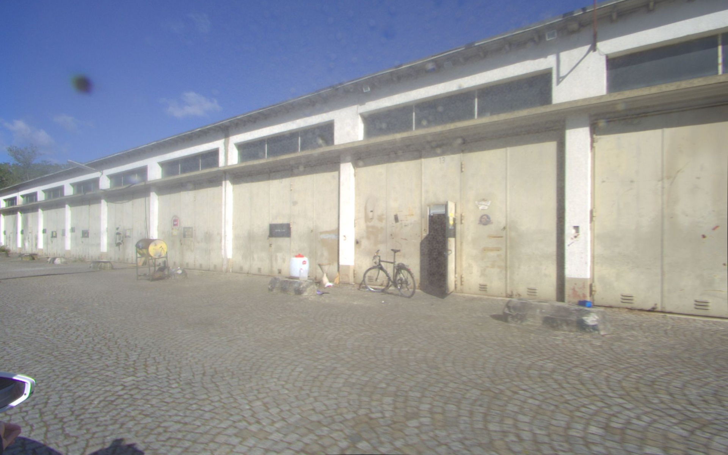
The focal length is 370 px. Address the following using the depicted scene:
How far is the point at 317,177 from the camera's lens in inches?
469

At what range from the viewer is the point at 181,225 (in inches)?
662

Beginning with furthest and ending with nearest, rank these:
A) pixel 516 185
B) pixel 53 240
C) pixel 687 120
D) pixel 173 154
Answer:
pixel 53 240 > pixel 173 154 > pixel 516 185 > pixel 687 120

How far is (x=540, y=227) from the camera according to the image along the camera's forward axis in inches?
316

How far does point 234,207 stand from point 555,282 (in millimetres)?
11403

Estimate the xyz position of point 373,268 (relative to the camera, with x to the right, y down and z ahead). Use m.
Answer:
(0.24, 0.83, 9.51)

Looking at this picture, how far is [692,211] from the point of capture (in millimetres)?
6602

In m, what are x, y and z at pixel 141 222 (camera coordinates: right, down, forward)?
(-11.48, -0.59, 19.13)

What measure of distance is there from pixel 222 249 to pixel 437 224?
29.1 feet

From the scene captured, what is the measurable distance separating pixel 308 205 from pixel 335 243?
1.67 meters

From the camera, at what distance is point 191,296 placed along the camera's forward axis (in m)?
8.97

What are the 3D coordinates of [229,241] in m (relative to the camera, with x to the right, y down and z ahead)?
(-5.25, 0.26, 14.46)

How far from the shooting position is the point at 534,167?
811cm

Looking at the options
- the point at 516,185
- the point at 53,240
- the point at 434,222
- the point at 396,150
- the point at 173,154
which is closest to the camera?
the point at 516,185

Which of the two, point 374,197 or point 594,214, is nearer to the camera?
point 594,214

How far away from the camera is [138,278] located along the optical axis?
1238 cm

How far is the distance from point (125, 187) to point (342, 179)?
47.1ft

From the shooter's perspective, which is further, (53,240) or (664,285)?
(53,240)

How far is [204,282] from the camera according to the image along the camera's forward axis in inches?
455

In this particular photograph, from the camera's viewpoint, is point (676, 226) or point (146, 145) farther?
point (146, 145)

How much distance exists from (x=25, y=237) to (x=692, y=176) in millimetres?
42516

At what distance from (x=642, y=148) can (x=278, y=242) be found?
1034 cm

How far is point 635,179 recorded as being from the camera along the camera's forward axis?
278 inches
